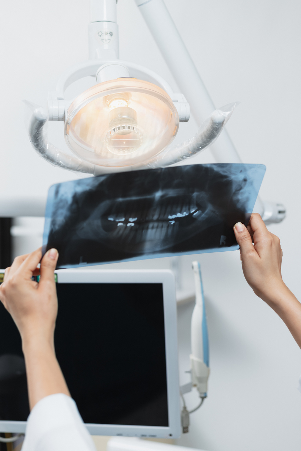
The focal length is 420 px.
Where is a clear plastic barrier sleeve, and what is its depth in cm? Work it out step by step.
Pixel: (197, 140)
Edge pixels: (147, 167), (239, 102)
Span in the image = sqrt((239 - 147)^2 + (167 - 102)^2) = 113 px
Real span: about 16.4 cm
Depth = focal length * real span / span in the image = 420 * 16.4 / 113 = 61.0 cm
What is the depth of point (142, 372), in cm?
84.1
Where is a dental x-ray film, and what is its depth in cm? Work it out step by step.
Pixel: (149, 212)
Edge pixels: (45, 230), (256, 196)
Span in the image = sqrt((256 - 45)^2 + (230 - 196)^2) = 214 px
Real span: about 33.1 cm
Depth = focal length * real span / span in the image = 420 * 33.1 / 214 = 65.0 cm
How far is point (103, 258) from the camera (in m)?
0.661
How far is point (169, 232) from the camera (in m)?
0.667
